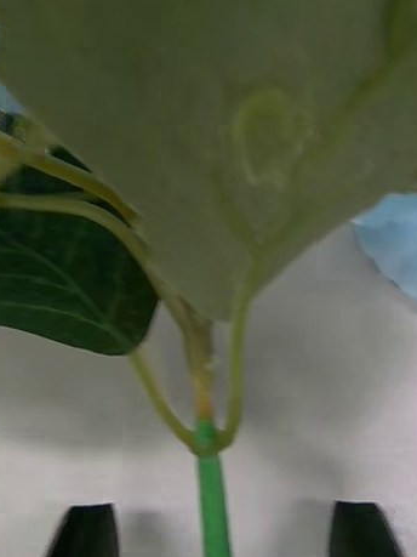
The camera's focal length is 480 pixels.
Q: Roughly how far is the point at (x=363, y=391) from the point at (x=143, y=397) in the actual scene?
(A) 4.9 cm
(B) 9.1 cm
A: (A)
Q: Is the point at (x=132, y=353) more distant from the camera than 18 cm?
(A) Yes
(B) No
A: (B)
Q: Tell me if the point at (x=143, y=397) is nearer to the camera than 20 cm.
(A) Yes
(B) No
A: (A)
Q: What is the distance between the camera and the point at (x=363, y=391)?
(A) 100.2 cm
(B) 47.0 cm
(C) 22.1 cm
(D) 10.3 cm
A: (D)
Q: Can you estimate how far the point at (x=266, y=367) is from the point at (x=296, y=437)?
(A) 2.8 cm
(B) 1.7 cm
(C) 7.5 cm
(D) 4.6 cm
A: (B)
